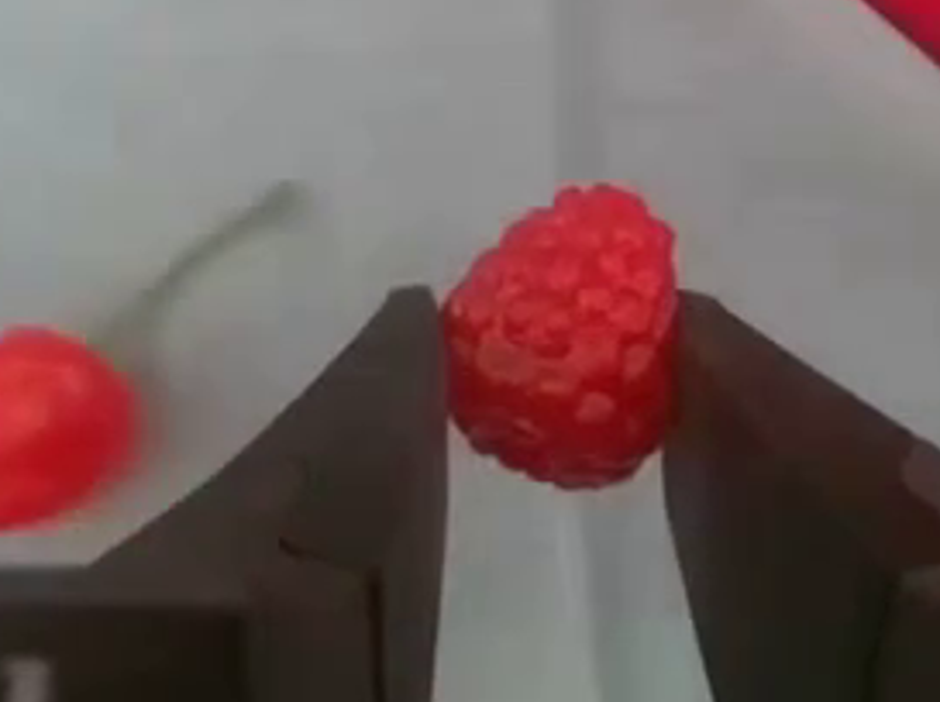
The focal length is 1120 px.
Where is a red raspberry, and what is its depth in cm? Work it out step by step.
Position in the image: (556, 332)
Edges: (559, 190), (559, 486)
Size in pixels = 486 - 190 = 296 px
Physical size ≈ 2.8 cm
Distance from the camera = focal length * physical size / size in pixels = 1120 * 2.8 / 296 = 10.6 cm
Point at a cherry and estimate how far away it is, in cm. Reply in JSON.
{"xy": [25, 428], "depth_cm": 12.5}
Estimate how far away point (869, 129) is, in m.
0.145
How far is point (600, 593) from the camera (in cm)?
14.3
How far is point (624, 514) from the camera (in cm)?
14.4
